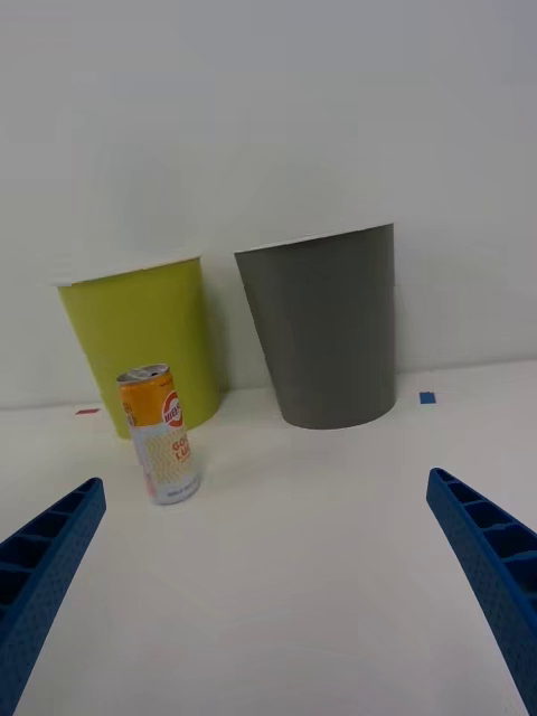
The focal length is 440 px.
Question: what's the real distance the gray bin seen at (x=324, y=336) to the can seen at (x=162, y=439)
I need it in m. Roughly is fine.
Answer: About 0.21m apart.

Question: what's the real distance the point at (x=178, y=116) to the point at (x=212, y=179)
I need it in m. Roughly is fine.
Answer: About 0.10m apart.

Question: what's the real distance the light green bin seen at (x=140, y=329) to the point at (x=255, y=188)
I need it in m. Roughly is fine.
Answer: About 0.27m apart.

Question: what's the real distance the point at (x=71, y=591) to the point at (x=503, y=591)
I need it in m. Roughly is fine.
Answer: About 0.34m apart.

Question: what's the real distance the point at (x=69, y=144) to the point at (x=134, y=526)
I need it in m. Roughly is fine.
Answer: About 0.57m apart.

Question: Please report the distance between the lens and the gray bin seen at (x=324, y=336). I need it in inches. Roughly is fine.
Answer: I'd say 19in.

